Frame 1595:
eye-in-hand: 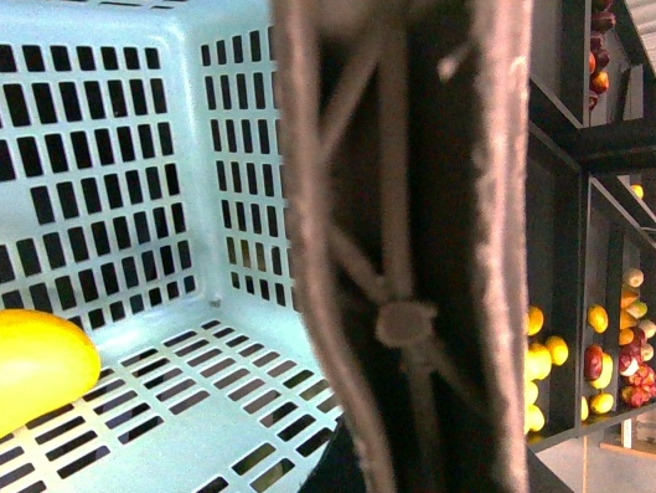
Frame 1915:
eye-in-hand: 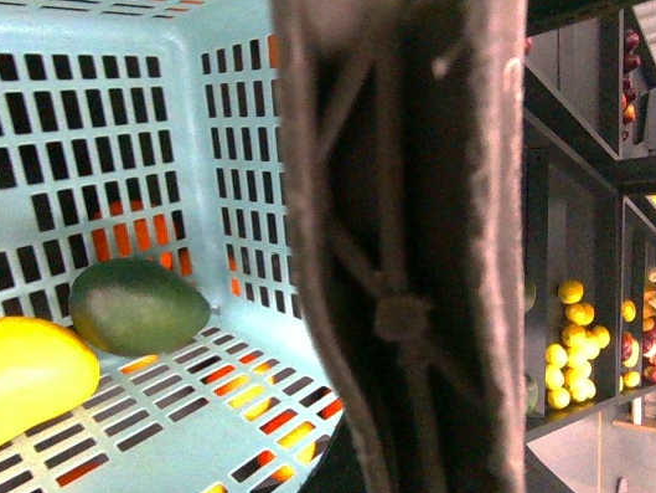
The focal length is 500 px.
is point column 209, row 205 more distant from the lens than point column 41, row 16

Yes.

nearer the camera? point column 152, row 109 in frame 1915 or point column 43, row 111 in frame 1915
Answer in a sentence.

Of the two, point column 152, row 109 in frame 1915 and point column 43, row 111 in frame 1915, the one nearest the camera is point column 43, row 111 in frame 1915.

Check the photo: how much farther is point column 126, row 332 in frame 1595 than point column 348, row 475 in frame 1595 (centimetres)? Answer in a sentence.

With point column 348, row 475 in frame 1595 set to zero depth, point column 126, row 332 in frame 1595 sits at 25.9 cm.

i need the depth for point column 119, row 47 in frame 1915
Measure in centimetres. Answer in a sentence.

Judging by eye, point column 119, row 47 in frame 1915 is 29.5 cm from the camera.

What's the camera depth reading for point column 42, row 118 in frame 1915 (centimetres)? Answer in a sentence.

The estimated depth of point column 42, row 118 in frame 1915 from the camera is 26.7 cm.

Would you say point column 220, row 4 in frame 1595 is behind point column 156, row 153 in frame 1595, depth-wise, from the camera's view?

No.

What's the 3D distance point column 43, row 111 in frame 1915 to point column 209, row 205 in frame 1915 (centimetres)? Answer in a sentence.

A string stretched from point column 43, row 111 in frame 1915 to point column 209, row 205 in frame 1915 would measure 10.3 cm.

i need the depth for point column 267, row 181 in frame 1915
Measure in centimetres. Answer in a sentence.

The estimated depth of point column 267, row 181 in frame 1915 from the camera is 31.9 cm.

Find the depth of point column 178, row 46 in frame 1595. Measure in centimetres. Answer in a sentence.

The camera is separated from point column 178, row 46 in frame 1595 by 31.4 cm.

